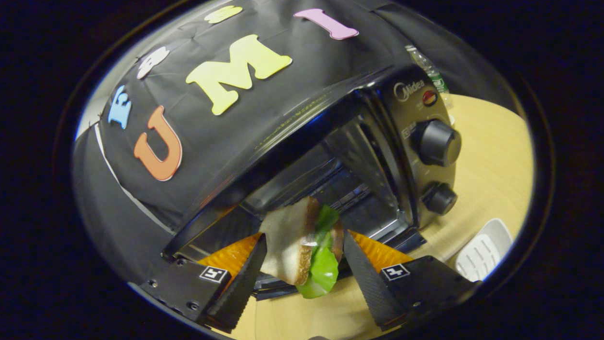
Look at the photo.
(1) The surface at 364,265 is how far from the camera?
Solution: Roughly 0.082 m.
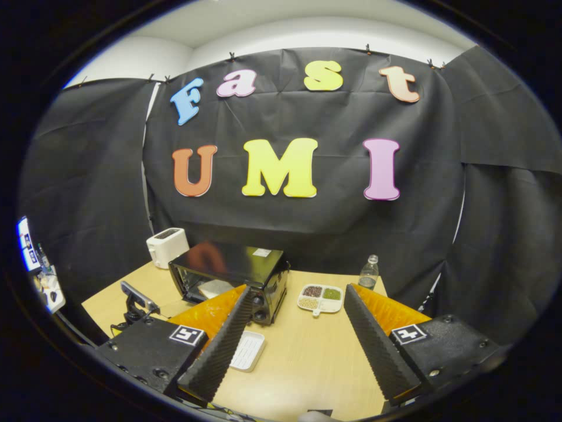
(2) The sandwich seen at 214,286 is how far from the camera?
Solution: Roughly 0.598 m.
